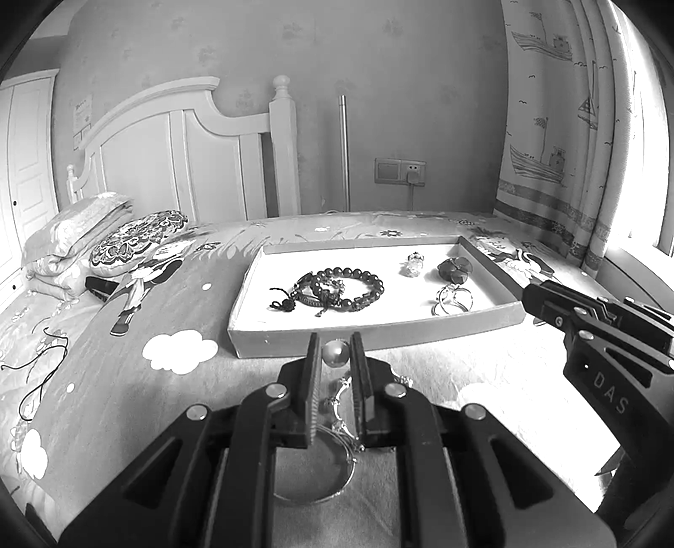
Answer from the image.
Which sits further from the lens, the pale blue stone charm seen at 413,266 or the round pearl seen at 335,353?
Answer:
the pale blue stone charm
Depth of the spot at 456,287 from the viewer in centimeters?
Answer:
about 24.4 cm
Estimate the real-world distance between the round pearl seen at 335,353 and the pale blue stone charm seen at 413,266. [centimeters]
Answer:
about 22.6 cm
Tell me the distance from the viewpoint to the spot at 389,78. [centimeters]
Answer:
about 66.0 cm
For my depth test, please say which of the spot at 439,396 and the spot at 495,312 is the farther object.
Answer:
the spot at 495,312
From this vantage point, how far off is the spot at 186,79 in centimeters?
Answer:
about 62.7 cm
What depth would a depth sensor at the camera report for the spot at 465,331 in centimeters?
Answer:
about 21.7 cm
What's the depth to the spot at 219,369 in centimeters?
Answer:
about 19.6 cm
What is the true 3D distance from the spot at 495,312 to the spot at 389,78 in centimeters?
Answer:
about 82.5 cm
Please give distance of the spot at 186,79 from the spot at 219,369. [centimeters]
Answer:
about 102.0 cm
